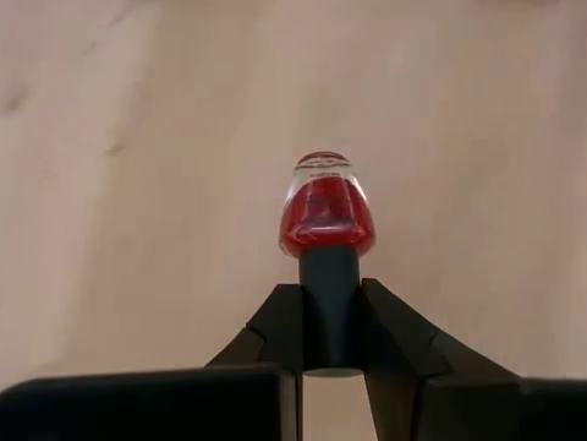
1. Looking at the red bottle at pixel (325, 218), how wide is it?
~2.3 cm.
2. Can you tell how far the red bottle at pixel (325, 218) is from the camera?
~10.5 cm.
